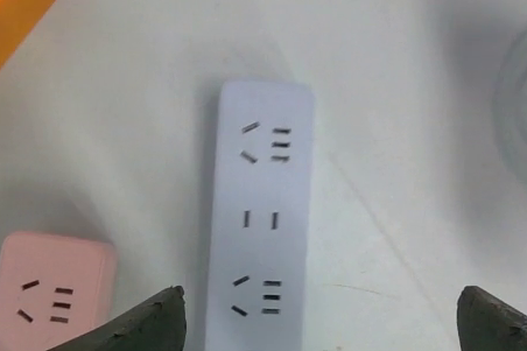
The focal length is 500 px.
Prompt: Reading this photo right to left, which comes first, the pink plug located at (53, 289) or the grey-white power strip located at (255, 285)?
Response: The grey-white power strip

Prompt: If a box is put right beside the grey-white power strip on its left-hand side in the picture, is it horizontally closer to the pink plug than the grey-white power strip is?
Response: Yes

